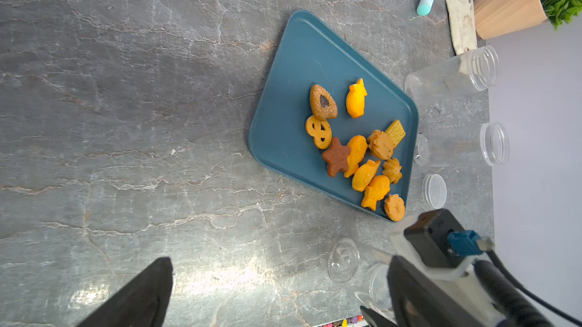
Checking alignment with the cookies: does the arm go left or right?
right
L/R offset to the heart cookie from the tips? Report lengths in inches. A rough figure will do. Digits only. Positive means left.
-3
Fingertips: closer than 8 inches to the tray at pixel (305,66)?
no
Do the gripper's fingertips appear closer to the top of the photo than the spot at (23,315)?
yes
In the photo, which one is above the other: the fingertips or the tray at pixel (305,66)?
the tray at pixel (305,66)
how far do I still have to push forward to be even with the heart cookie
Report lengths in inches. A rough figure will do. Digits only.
9
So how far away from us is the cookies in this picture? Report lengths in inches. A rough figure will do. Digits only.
13
